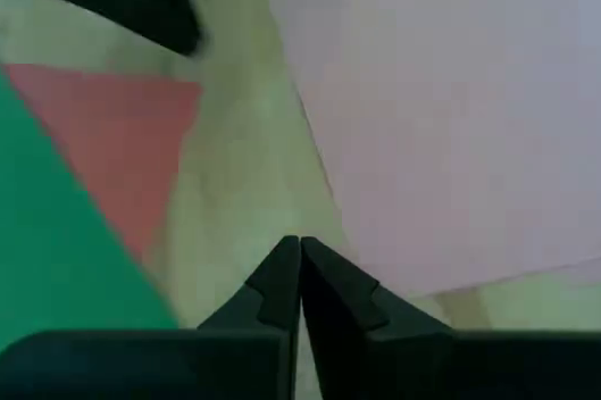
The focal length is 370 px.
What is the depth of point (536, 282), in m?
0.140
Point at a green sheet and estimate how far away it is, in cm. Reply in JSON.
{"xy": [21, 268], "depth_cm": 14.4}
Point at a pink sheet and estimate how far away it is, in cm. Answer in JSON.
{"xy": [116, 119], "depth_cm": 18.1}
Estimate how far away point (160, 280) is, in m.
0.143
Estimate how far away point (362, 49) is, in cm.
20.3
